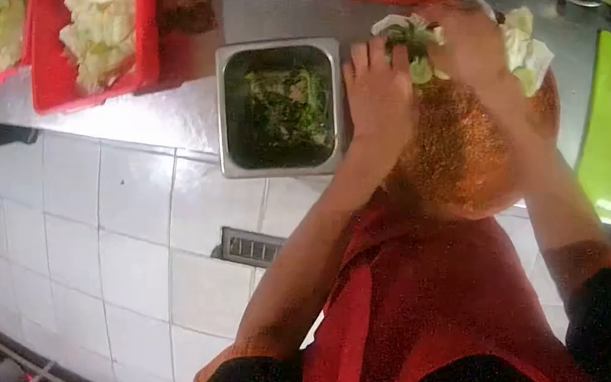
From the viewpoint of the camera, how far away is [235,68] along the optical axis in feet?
1.733

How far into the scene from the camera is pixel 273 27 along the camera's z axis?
0.540m

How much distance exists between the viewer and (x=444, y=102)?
511 mm

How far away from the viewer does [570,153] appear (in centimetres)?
51.4

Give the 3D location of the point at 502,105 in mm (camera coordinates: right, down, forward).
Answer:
(195, -86, 328)

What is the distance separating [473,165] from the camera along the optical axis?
1.690 ft

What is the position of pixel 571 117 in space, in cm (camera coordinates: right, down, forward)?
(44.5, -12.4, 50.2)

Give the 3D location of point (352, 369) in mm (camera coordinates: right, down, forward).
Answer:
(32, 131, 249)

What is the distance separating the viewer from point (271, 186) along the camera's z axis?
149.3 cm

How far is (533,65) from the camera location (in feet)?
1.489

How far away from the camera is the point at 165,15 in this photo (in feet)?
1.700

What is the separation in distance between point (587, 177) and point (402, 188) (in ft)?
1.165

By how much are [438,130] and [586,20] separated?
1.154 feet

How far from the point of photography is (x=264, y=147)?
547mm
